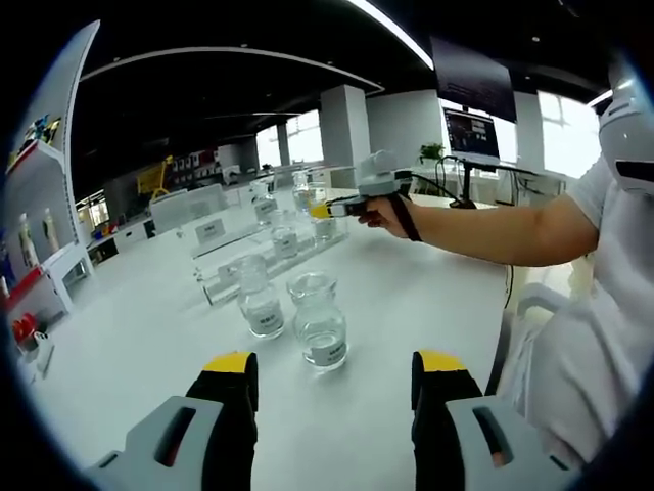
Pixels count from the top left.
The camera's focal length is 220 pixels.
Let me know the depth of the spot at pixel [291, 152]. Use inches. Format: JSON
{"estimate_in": 217.3}
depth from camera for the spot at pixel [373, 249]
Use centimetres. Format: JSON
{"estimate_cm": 42.2}
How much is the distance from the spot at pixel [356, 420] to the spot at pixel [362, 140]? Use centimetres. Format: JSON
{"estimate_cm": 464.1}
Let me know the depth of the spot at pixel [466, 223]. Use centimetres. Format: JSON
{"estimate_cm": 29.8}
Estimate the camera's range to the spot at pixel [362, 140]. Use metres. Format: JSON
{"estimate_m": 4.073}
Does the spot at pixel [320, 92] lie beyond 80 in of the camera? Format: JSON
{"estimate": true}
